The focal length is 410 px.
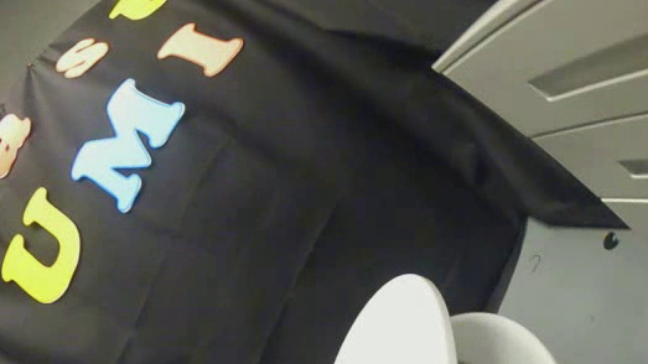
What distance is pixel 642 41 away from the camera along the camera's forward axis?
0.169 metres

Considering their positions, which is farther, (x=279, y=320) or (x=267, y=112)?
(x=267, y=112)

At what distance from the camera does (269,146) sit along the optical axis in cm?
118.9

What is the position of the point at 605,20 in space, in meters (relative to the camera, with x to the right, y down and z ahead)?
(0.141, -0.119, 0.178)

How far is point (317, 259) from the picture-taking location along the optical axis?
109.6 cm

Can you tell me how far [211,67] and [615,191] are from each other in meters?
1.225

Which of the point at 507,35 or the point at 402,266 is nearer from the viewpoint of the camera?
the point at 507,35

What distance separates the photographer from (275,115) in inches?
48.04

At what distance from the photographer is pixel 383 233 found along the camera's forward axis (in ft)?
3.708

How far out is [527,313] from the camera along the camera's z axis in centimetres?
84.9

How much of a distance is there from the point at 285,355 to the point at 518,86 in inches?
38.17

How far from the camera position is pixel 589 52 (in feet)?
0.695

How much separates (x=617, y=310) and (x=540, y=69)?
2.099 ft

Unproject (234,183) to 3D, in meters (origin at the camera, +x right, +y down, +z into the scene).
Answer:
(-0.257, -0.005, 1.150)

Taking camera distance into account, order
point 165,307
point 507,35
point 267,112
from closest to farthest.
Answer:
point 507,35, point 165,307, point 267,112

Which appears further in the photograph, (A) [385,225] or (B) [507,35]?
(A) [385,225]

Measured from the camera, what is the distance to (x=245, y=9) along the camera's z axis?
1.271 m

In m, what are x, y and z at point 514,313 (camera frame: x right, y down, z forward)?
(0.476, 0.383, 0.895)

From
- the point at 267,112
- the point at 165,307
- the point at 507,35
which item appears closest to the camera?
the point at 507,35

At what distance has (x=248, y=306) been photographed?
104.3 centimetres

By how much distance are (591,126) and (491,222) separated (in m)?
0.957

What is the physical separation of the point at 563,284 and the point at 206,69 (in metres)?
1.270

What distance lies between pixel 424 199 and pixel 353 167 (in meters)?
0.236
